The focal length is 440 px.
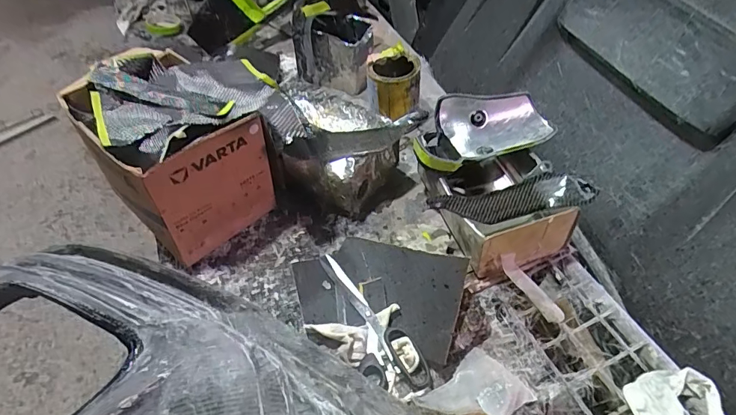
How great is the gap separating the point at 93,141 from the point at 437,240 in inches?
21.06

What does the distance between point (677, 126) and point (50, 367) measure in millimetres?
1966

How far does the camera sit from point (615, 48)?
1192mm

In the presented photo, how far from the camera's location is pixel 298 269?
27.61 inches

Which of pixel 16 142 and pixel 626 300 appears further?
pixel 16 142

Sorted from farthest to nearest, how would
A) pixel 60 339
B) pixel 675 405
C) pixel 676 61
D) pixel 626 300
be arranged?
pixel 60 339, pixel 626 300, pixel 676 61, pixel 675 405

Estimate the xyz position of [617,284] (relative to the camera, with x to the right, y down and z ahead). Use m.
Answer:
(0.716, 0.220, 1.249)

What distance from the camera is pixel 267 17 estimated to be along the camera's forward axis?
115.5 cm

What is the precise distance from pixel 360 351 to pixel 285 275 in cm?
18.4

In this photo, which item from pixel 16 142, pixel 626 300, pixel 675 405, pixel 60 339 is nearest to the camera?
pixel 675 405

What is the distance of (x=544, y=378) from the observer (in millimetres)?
591

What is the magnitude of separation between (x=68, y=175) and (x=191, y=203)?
1.806 m

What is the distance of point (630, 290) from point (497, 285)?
2.501 feet

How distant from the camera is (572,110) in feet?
4.490

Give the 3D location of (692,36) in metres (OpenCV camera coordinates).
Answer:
(0.761, -0.400, 1.020)

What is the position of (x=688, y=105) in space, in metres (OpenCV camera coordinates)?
(0.769, -0.243, 1.044)

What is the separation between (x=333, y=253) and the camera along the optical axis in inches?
28.39

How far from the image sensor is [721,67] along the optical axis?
980mm

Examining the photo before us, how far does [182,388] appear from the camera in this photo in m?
0.437

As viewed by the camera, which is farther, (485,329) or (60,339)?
(60,339)

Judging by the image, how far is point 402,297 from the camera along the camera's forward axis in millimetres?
633

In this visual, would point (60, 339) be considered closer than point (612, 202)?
No

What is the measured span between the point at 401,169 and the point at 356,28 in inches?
13.75
